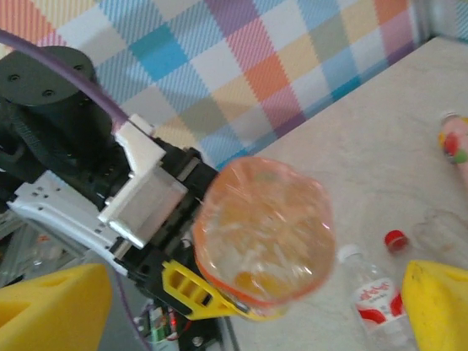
[request] I need the approach-axis distance from the fingertips to the red cap.
[reply] ~28.6 cm.
